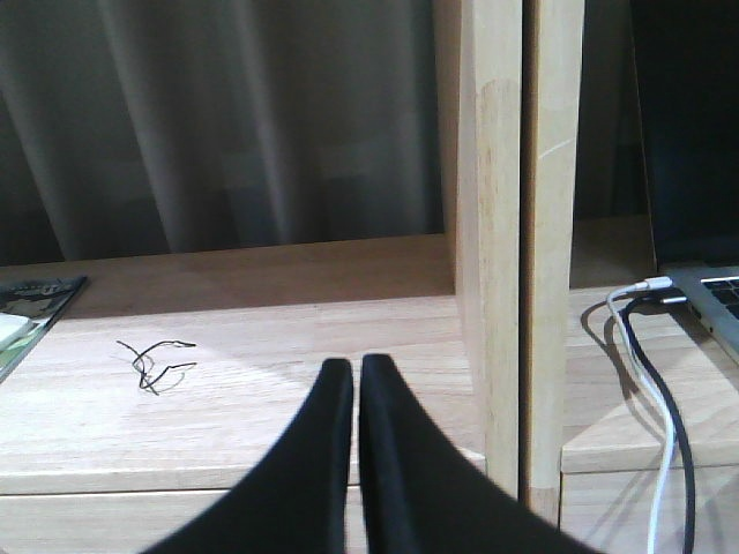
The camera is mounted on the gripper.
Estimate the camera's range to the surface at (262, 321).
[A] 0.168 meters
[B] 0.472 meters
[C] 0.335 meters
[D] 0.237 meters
B
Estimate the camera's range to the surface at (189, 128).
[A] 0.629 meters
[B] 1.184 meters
A
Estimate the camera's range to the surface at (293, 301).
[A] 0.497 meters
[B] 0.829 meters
A
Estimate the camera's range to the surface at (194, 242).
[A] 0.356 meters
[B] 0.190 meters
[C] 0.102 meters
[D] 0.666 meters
D
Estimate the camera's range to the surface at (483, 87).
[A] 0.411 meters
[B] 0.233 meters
B
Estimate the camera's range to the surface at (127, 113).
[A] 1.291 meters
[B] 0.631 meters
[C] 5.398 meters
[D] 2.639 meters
B
